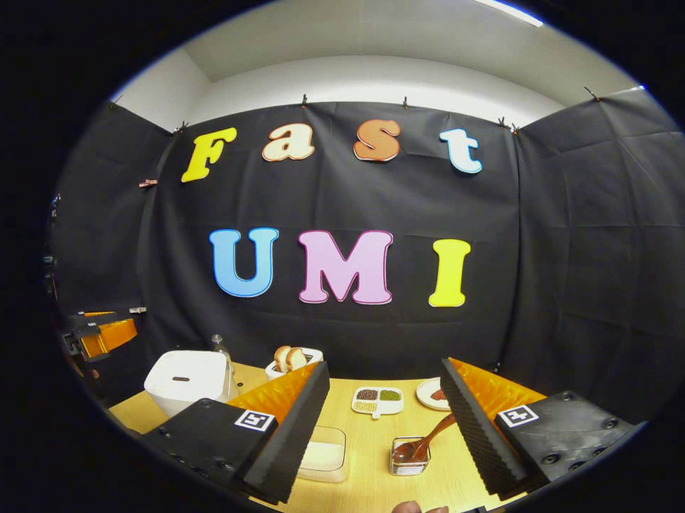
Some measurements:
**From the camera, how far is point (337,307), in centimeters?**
89.2 centimetres

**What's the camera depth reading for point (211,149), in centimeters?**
88.7 centimetres

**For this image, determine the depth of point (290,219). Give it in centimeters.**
91.4 centimetres

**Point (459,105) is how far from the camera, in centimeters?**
93.6 centimetres

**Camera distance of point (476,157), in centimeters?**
88.4 centimetres

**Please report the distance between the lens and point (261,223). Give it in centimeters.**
91.2 centimetres

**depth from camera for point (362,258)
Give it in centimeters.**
89.1 centimetres

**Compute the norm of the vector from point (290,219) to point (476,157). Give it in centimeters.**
93.5 centimetres

